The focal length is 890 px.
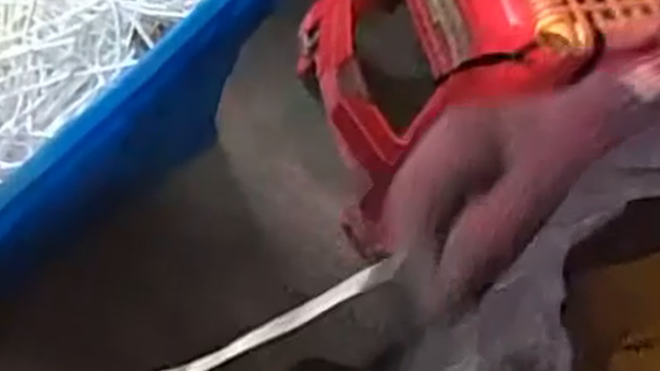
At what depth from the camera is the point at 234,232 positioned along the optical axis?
1.295 meters

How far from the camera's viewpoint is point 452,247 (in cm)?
40.3

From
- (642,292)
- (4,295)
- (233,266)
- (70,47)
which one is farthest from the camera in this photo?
(233,266)

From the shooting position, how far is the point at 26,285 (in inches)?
45.56

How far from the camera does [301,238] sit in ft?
4.447

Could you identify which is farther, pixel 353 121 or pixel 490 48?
pixel 353 121

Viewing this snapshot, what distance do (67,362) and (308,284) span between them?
0.364m

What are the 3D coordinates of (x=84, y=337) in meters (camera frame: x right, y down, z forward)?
(-0.335, 0.210, 1.206)

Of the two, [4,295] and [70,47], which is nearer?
[70,47]

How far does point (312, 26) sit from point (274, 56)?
76 mm

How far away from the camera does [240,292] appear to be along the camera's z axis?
4.258 feet

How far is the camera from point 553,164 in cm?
40.7

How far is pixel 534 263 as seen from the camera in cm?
29.9

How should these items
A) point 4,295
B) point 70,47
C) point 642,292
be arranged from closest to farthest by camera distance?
1. point 642,292
2. point 70,47
3. point 4,295

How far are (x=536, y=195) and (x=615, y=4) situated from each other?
55.1 centimetres

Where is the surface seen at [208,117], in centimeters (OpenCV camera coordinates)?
(-17.5, -9.8, 128.6)

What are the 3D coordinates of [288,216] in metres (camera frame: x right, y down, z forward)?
(-0.064, 0.047, 1.354)

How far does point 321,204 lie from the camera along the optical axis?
138.7 centimetres

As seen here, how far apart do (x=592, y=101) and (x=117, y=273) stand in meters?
0.907

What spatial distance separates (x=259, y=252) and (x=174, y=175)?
16.8 cm

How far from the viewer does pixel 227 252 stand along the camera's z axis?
129.2 cm

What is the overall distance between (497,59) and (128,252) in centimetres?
58.1

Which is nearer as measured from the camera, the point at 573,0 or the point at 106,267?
the point at 573,0
